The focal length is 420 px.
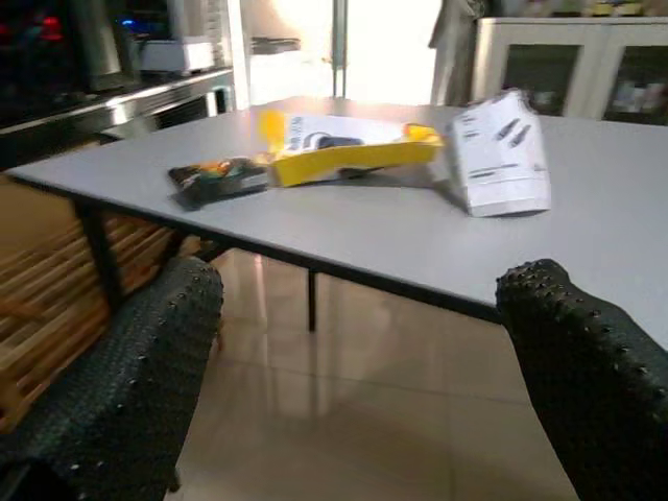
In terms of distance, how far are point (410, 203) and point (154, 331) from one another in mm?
374

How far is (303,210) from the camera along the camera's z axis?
0.41m

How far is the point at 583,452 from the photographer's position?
0.07 metres

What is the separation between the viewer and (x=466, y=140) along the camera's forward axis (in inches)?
15.64

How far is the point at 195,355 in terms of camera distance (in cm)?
8.2

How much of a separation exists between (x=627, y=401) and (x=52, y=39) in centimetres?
121.5

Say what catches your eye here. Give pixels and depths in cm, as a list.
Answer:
- yellow packet [338, 145]: 48.2 cm

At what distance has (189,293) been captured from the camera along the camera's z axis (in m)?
0.08

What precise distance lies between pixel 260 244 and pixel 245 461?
710mm

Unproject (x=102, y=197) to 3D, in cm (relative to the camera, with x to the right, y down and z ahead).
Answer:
(-24.1, -5.0, 44.0)

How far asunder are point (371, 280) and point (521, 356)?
0.23 metres

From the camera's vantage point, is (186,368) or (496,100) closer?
(186,368)

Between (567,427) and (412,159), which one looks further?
(412,159)

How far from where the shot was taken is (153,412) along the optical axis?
0.215 feet

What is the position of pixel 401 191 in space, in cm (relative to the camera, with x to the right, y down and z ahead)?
(7.1, -5.7, 44.8)

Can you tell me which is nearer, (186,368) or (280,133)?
(186,368)

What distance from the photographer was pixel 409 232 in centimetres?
37.3

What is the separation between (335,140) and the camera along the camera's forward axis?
1.597 feet
